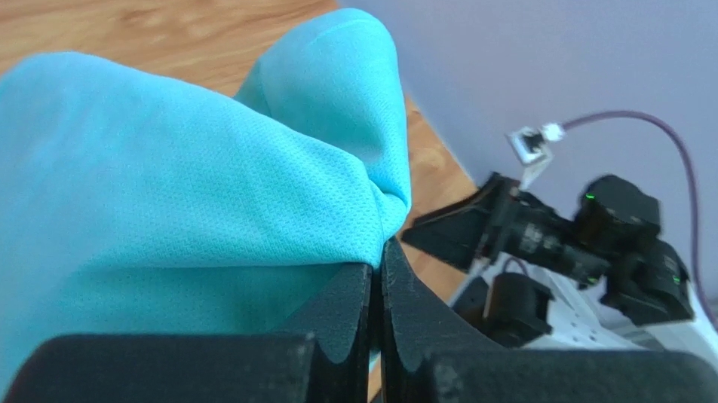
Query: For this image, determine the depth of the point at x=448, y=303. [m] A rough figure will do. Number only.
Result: 0.72
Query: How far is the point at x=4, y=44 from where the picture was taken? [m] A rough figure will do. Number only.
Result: 0.51
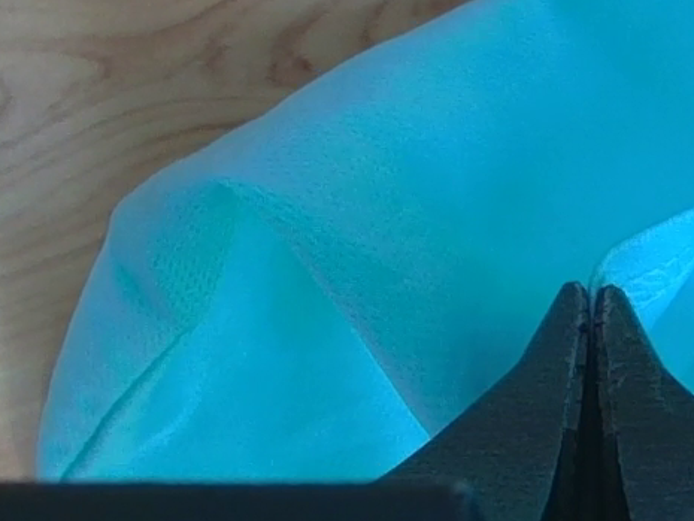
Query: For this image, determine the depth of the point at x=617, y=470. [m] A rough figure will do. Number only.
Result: 0.08
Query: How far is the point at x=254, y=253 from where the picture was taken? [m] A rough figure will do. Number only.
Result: 0.21
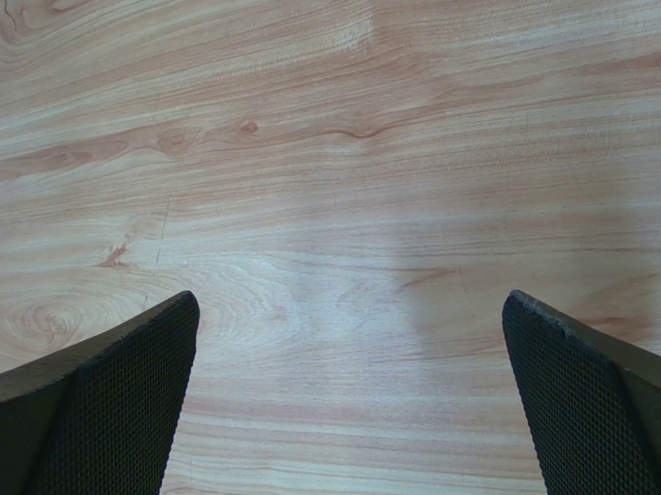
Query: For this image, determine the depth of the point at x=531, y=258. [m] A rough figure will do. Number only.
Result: 0.19
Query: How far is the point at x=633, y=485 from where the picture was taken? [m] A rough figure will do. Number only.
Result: 0.08
